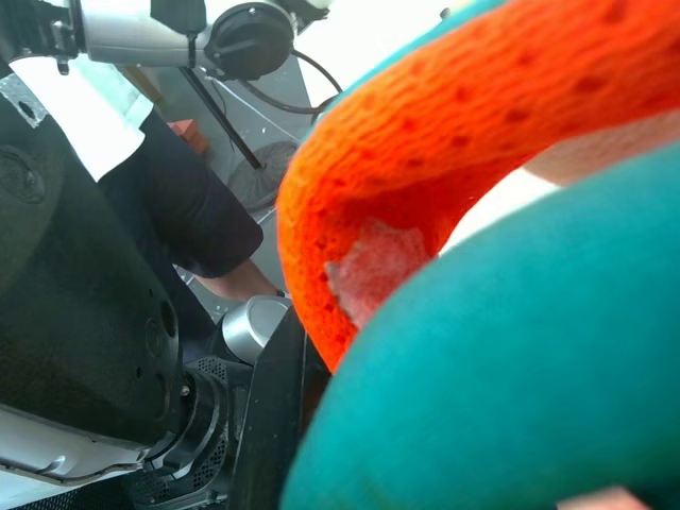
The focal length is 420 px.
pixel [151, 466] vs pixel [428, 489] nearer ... pixel [428, 489]
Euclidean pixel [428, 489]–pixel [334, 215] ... 3.8cm
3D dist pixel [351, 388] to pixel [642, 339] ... 3.4cm
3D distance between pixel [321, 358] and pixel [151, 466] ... 29.1cm
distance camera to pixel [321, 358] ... 6.6cm
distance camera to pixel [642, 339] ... 4.6cm
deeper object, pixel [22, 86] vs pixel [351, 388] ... pixel [22, 86]
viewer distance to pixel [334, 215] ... 6.1cm
